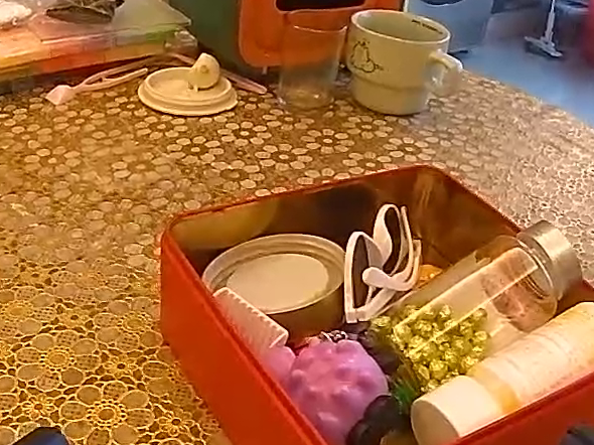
Which fits the blank to make this false, closer to or farther from: 'the mug is ___ the camera than the round metal lid'?
A. farther from
B. closer to
Answer: B
At a constant speed, which of the round metal lid or the mug would the camera reach later if heading straight for it?
A. the round metal lid
B. the mug
Answer: B
Which way would a fan aimed from the mug at the round metal lid push the air, left or right as seen by the camera?
A. left
B. right
Answer: A
If a divider is placed between the white bottle located at (525, 373) and the round metal lid, on which side of it in the image does the white bottle located at (525, 373) end up, left or right?
A. right
B. left
Answer: A
If I drag the purple spiky ball straight away from the white bottle located at (525, 373), which way does it move in the image, right or left?
A. left
B. right
Answer: A
Taking the top-left corner as the origin, which would have the minimum y pixel coordinate, the round metal lid or the mug?
A. the round metal lid
B. the mug
Answer: B
